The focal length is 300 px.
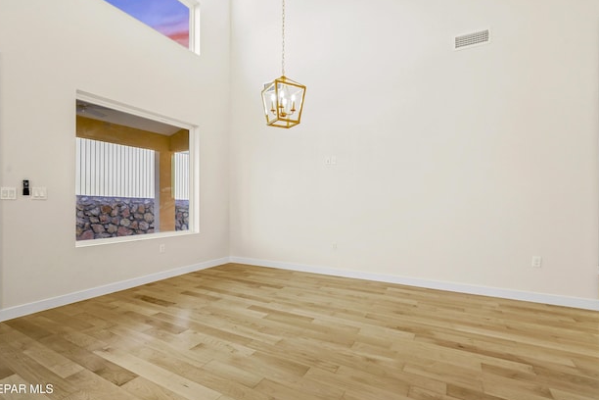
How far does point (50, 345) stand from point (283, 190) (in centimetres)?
344

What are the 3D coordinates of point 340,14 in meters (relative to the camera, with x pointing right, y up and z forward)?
(0.62, 2.84, 4.53)

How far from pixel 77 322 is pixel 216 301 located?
1.26 meters

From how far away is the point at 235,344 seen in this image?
2.31m

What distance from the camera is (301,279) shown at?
4287 mm

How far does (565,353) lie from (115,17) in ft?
18.6

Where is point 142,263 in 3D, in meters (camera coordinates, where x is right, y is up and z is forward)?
(-2.14, -0.86, 4.04)

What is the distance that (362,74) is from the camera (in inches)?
172

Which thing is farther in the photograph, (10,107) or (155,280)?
(155,280)

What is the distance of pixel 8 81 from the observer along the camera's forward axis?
2.80m

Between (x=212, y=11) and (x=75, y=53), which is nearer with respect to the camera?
(x=75, y=53)

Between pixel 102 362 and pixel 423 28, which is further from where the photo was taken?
pixel 423 28

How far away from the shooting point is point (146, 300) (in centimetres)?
335

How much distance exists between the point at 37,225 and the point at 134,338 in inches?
66.6

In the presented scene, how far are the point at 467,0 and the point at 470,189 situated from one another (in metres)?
2.36

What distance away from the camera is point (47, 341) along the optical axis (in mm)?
2333

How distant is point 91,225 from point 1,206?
93 cm

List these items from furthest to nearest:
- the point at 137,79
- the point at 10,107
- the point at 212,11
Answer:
the point at 212,11 → the point at 137,79 → the point at 10,107

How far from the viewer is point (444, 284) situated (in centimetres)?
382

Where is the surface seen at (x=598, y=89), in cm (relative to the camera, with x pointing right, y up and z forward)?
(312, 115, 311)

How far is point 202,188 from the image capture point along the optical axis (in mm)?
4997

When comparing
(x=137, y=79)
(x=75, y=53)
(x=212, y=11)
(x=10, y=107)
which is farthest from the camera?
(x=212, y=11)

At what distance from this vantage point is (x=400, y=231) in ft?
13.5
